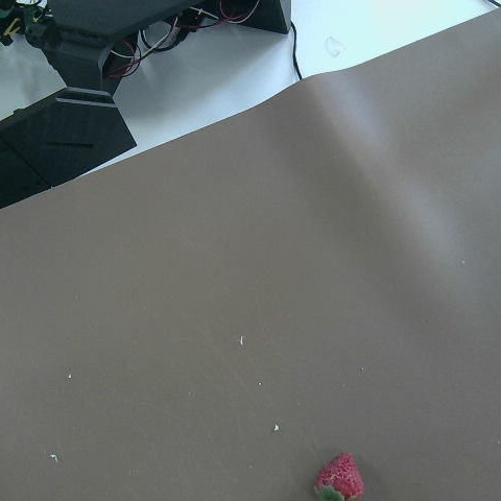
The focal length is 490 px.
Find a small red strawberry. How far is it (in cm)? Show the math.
Location: (340, 480)
Edges: (317, 476), (360, 476)
Size in pixels = 360 - 317 = 43 px
Actual size: about 2.9 cm
Depth = focal length * actual size / size in pixels = 490 * 2.9 / 43 = 33.0 cm
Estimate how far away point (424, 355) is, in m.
0.37
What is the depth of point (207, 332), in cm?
40.0
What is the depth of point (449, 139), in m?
0.43
